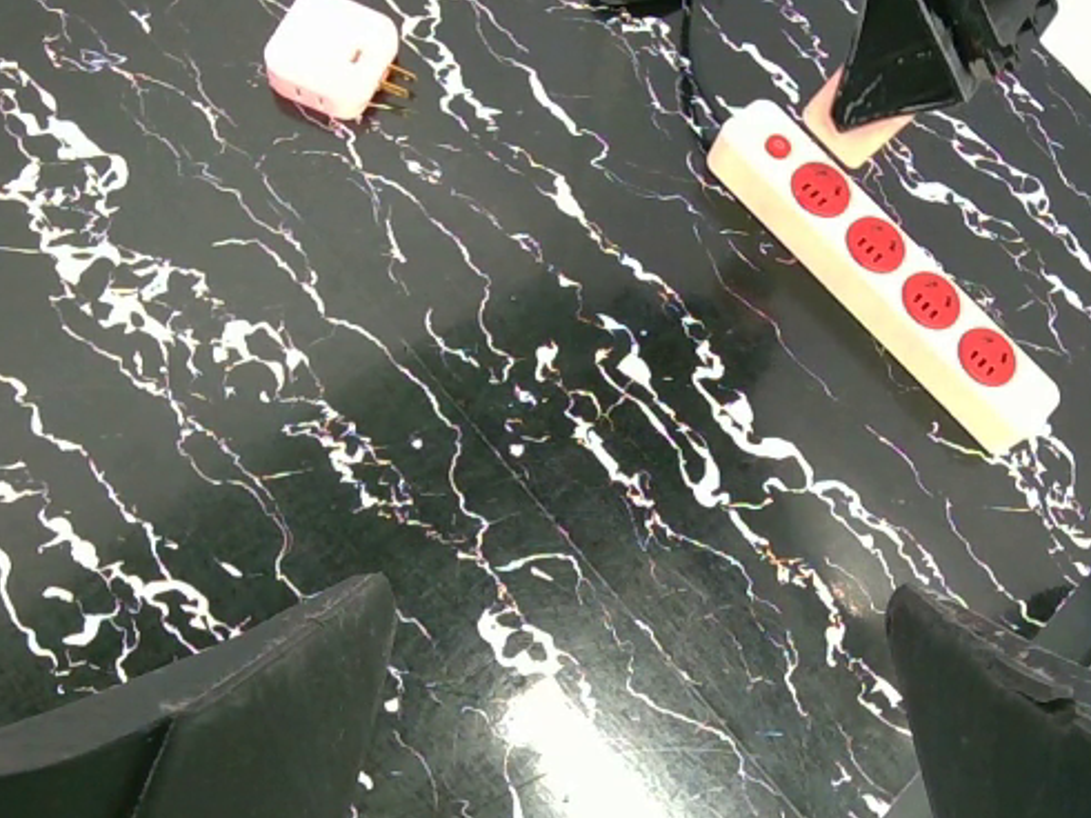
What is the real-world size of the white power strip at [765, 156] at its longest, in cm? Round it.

25 centimetres.

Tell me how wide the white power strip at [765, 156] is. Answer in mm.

52 millimetres.

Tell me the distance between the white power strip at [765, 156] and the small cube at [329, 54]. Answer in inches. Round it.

10 inches.

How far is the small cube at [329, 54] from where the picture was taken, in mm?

460 millimetres.

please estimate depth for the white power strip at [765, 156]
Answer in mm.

495 millimetres.

